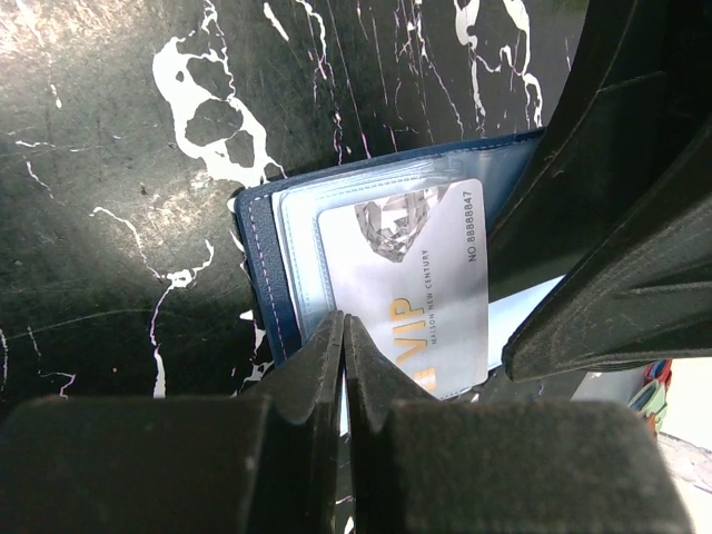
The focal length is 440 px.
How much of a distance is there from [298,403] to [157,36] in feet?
0.304

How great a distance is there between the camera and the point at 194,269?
122 mm

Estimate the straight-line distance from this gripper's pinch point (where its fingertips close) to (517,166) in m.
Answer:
0.081

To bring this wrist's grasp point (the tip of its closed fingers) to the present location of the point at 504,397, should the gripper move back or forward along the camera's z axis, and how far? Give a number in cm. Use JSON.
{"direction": "forward", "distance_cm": 14.6}

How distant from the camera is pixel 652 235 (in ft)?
0.346

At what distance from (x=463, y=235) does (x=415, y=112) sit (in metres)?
0.059

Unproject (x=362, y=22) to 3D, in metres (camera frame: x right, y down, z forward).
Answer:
(0.005, -0.084, 0.146)

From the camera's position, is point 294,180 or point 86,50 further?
point 294,180

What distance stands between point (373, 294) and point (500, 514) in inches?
4.69

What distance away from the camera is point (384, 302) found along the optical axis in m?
0.150

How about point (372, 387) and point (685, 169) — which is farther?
point (685, 169)

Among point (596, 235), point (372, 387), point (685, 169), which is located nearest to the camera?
point (372, 387)

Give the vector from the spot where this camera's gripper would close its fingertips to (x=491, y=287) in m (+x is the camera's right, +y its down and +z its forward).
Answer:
(0.053, -0.012, 0.006)

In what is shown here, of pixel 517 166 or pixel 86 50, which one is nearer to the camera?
pixel 86 50

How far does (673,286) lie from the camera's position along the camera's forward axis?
11.5 centimetres

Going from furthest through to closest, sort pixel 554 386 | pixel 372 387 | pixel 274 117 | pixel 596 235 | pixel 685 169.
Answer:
pixel 554 386
pixel 596 235
pixel 274 117
pixel 685 169
pixel 372 387

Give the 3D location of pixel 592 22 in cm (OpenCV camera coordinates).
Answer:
(7.7, -7.8, 13.6)

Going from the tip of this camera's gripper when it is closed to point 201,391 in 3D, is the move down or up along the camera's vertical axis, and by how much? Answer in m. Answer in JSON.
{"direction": "down", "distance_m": 0.018}

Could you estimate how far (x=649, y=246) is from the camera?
0.108 meters

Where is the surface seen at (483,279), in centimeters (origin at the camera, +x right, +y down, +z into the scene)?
(4.8, 0.3, 15.3)

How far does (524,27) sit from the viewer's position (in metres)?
0.217

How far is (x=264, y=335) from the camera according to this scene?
5.64 inches

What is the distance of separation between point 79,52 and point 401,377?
98 mm

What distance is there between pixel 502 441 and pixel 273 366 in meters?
0.124

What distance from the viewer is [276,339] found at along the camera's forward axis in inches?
5.65

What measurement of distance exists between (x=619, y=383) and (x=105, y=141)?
0.593 m

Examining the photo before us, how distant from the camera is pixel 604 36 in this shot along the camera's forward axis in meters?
0.131
